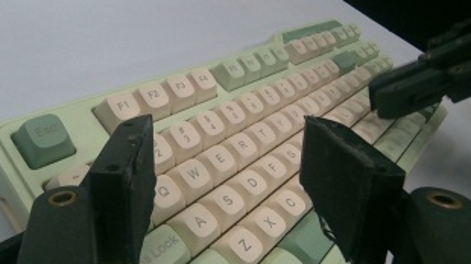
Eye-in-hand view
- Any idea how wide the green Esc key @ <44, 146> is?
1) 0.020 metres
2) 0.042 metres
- 1
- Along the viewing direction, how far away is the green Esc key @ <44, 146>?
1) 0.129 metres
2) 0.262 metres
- 1
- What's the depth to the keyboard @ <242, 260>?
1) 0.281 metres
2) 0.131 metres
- 2
